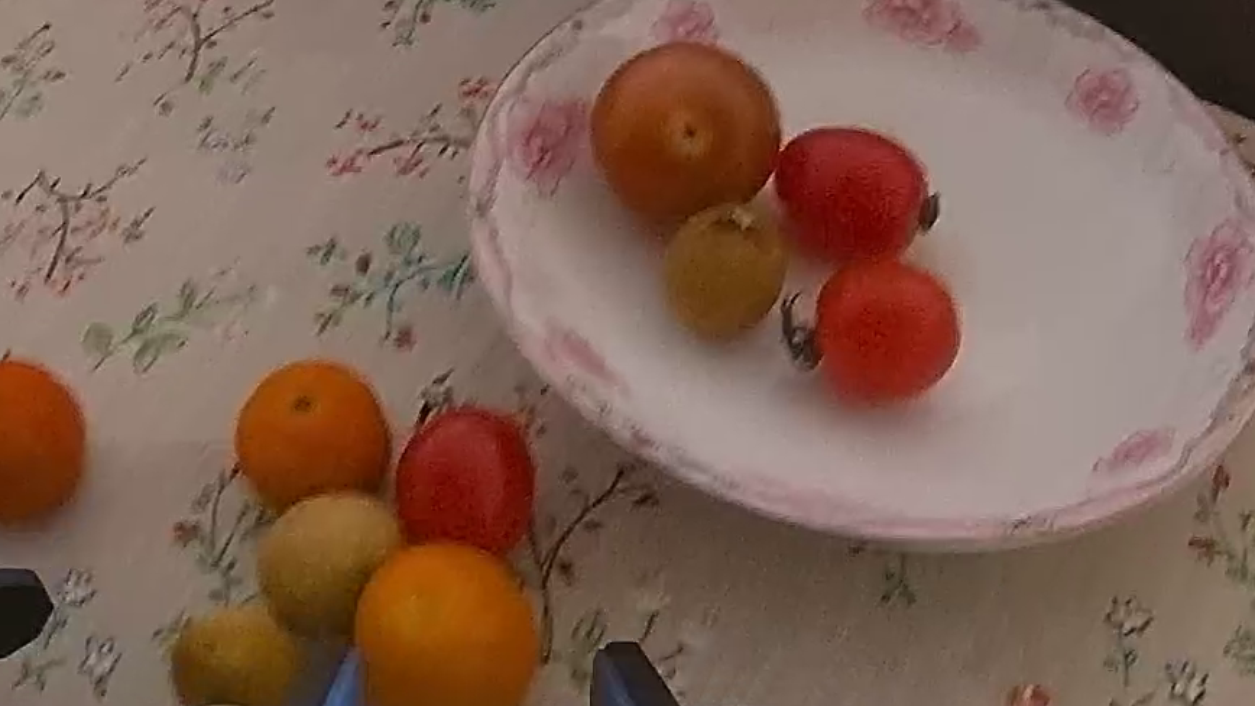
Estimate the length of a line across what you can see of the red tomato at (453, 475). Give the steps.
True size ≈ 2.6 cm
Edge pixels: (397, 467), (534, 487)
Apparent size = sqrt((534 - 397)^2 + (487 - 467)^2) = 138 px
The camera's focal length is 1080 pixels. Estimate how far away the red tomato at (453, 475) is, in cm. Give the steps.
Distance from the camera = focal length * true size / apparent size = 1080 * 2.6 / 138 = 20.3 cm
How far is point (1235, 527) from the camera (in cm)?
18.4
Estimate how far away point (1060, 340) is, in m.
0.209
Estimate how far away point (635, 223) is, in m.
0.242
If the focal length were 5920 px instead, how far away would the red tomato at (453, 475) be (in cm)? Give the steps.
Distance from the camera = focal length * true size / apparent size = 5920 * 2.6 / 138 = 111.5 cm
